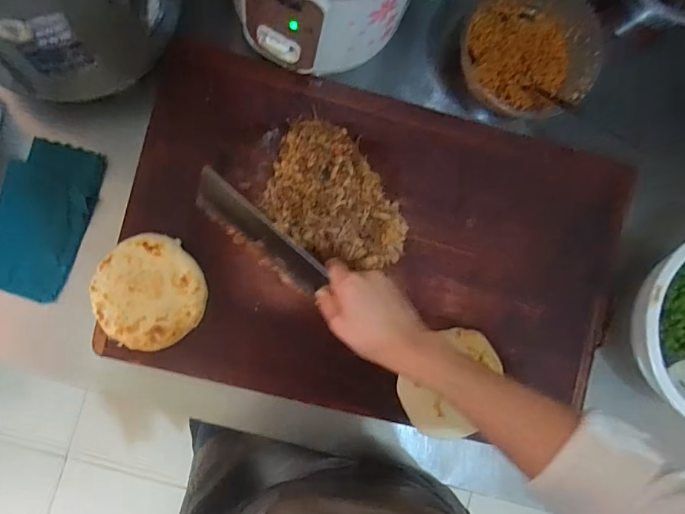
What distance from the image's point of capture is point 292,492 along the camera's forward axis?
14.52 inches

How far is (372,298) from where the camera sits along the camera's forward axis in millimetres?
408

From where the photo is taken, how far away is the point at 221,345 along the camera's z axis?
1.686ft

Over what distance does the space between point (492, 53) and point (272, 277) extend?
375 millimetres

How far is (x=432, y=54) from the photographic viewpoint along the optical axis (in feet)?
2.03

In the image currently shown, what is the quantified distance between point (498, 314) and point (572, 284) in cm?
10.0

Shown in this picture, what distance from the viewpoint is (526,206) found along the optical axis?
0.58 m

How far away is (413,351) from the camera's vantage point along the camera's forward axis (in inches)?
15.69

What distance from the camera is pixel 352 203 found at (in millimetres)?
529

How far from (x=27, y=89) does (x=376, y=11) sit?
0.37 metres

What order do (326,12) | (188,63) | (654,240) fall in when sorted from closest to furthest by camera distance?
(326,12), (188,63), (654,240)

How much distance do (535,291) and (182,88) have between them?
48.8cm

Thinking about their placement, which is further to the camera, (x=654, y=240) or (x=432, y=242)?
(x=654, y=240)

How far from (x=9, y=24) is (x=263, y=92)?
0.25 m

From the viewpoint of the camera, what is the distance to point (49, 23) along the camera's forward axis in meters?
0.37

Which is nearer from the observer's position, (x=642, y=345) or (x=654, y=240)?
(x=642, y=345)

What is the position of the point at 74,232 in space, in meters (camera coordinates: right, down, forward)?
(-0.316, -0.029, 0.501)

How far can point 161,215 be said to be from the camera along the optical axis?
0.52 metres

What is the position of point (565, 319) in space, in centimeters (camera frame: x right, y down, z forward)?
(27.2, 8.1, 58.5)

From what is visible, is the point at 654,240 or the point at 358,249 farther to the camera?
the point at 654,240

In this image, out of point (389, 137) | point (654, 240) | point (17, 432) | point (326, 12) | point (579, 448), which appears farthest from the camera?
point (17, 432)

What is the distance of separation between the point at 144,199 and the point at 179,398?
2.599 feet

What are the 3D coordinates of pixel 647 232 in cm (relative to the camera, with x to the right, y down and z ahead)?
(41.7, -2.9, 68.1)
